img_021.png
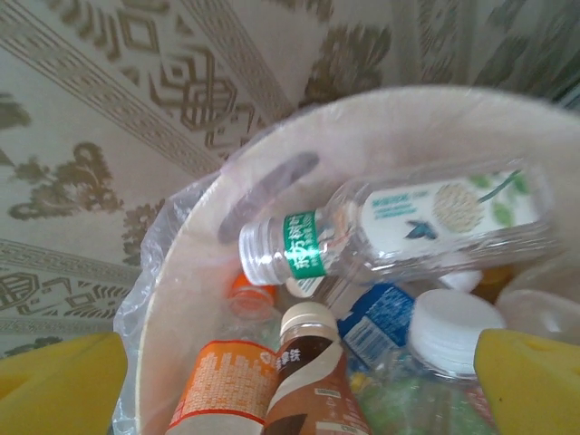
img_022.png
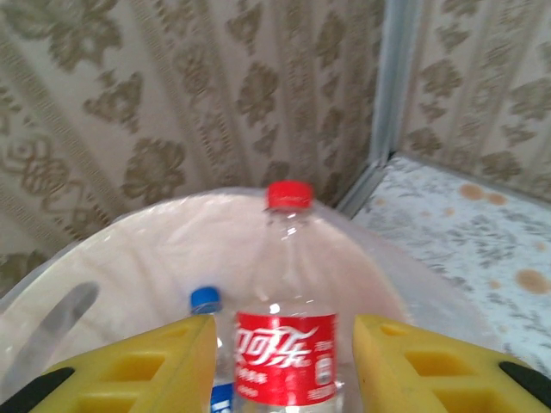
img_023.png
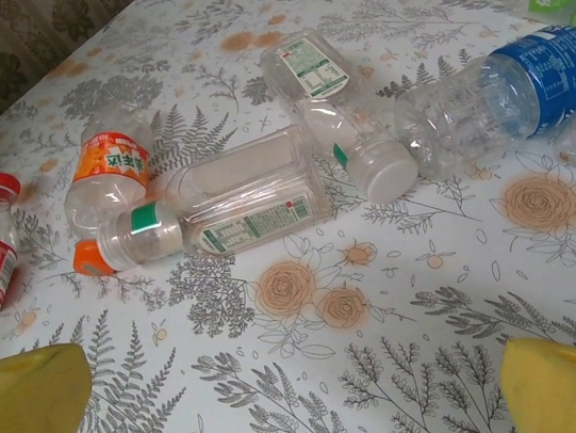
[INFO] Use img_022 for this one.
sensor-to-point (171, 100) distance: 279 mm.
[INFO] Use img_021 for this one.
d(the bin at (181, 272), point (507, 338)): 162 mm.
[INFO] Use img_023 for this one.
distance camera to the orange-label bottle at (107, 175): 326 mm.
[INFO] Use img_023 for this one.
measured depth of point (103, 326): 305 mm.
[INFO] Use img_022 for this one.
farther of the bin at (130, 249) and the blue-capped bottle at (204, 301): The blue-capped bottle.
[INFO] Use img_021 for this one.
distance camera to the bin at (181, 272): 197 mm.
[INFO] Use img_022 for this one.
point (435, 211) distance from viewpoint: 587 mm.
